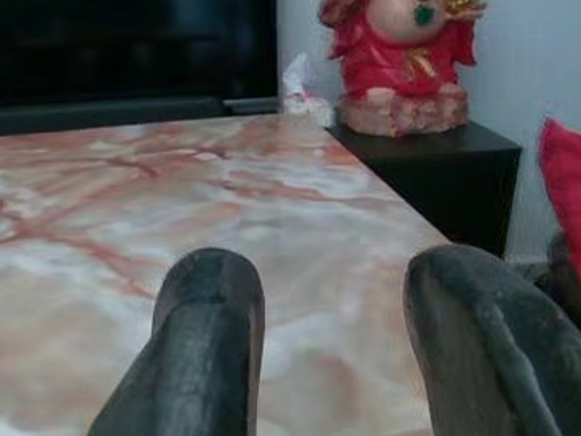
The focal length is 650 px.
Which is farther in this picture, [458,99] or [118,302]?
[458,99]

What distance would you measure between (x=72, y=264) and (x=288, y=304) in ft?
0.516

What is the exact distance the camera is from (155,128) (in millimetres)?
792

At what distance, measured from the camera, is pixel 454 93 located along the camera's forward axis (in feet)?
4.500

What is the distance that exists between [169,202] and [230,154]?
0.491 ft

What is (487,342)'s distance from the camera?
0.073 m

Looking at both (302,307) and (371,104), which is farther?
(371,104)

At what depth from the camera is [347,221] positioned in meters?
0.489

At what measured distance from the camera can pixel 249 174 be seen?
0.596 metres

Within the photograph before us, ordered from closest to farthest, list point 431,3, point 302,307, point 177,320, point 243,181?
point 177,320
point 302,307
point 243,181
point 431,3

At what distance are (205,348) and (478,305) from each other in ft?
0.111

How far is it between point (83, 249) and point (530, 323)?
0.412 metres

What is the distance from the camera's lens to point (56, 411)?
0.922 feet

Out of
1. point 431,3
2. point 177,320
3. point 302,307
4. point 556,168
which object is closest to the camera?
point 177,320

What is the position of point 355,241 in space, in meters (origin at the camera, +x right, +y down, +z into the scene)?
(0.044, 0.017, 0.452)

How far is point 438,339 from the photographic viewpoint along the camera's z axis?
3.62 inches

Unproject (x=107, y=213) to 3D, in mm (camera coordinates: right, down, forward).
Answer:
(-149, -4, 513)

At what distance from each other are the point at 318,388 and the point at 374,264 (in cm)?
13.9

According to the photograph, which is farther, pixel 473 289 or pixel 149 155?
pixel 149 155

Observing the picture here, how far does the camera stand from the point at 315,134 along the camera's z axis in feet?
2.399

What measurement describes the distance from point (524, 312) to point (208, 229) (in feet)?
1.344

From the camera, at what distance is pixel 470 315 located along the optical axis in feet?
0.260

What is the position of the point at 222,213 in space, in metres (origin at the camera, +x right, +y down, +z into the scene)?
(-0.055, -0.004, 0.507)
